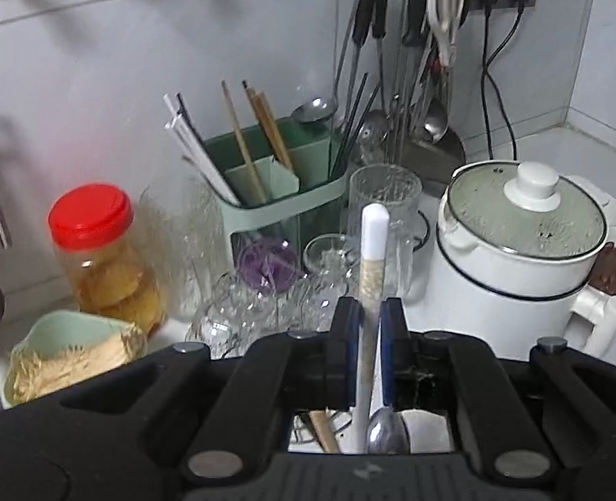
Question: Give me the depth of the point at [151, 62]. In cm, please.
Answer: 51.1

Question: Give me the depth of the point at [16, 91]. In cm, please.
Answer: 44.7

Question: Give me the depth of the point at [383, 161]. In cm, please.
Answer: 64.1

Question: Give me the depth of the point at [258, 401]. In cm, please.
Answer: 8.2

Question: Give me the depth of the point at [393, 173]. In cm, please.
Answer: 57.5

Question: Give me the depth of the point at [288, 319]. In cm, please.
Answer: 52.0

